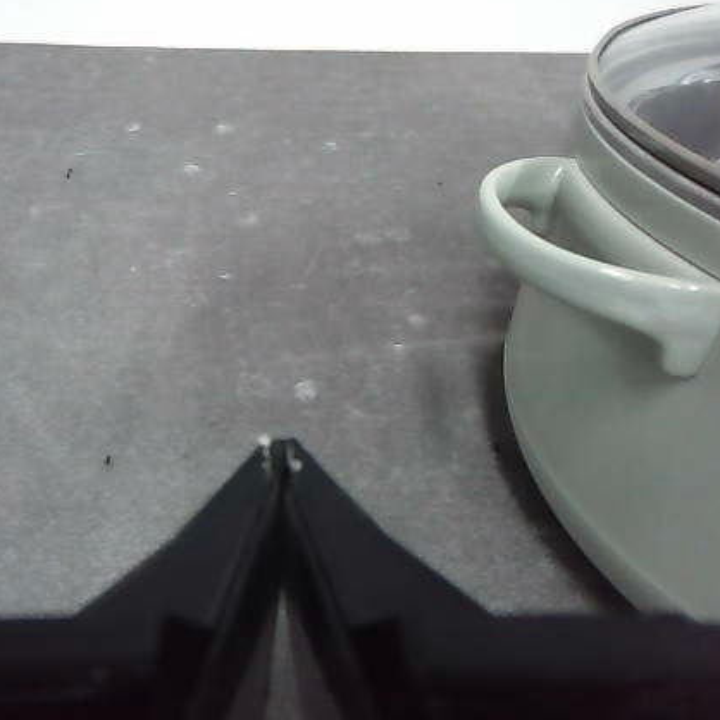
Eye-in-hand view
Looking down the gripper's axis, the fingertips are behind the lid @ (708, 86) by 18.6 centimeters.
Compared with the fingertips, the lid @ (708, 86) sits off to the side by 15.9 centimeters to the right.
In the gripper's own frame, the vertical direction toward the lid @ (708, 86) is up.
